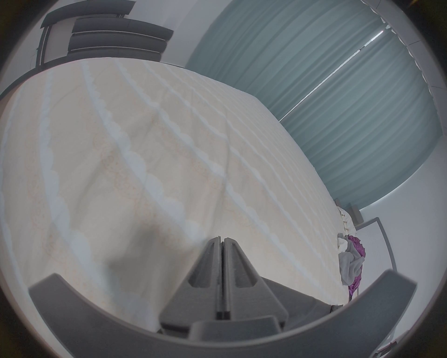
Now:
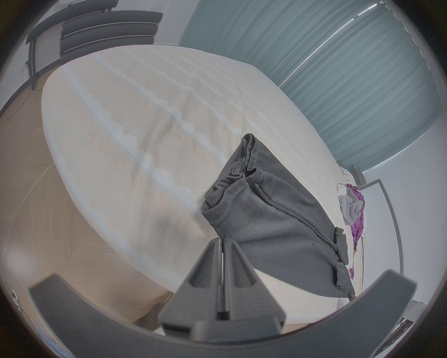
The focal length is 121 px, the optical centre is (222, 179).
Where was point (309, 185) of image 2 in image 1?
[310, 273]
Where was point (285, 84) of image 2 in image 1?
[286, 119]
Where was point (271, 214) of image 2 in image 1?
out of view
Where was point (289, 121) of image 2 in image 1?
[291, 170]
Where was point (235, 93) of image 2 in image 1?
[220, 136]
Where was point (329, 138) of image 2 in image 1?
[328, 176]
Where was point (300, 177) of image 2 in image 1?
[300, 270]
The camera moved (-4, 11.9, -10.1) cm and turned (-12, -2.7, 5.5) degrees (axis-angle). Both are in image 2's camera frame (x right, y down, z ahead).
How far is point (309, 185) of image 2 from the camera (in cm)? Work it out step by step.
Same point in image 1: (310, 273)
Lens distortion: too large to triangulate
Depth by eye ≈ 30.2 cm
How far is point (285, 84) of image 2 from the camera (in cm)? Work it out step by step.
Same point in image 1: (286, 119)
Lens distortion: too large to triangulate
Depth by eye ≈ 110.5 cm
